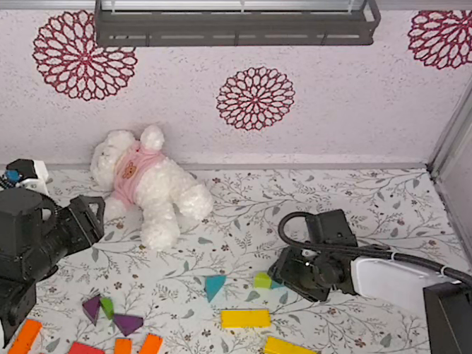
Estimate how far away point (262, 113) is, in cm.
118.2
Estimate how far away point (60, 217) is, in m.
0.707
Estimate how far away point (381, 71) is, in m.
1.090
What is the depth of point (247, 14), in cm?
94.8
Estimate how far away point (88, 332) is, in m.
0.977
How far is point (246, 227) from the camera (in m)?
1.134
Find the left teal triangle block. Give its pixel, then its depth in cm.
(214, 282), 103.1 cm
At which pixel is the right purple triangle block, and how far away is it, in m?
(126, 323), 0.972 m
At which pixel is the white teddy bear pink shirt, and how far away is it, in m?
(136, 173), 1.112 m
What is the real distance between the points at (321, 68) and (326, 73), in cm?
2.1
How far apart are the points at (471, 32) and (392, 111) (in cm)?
20.7
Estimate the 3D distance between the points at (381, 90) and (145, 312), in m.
0.690
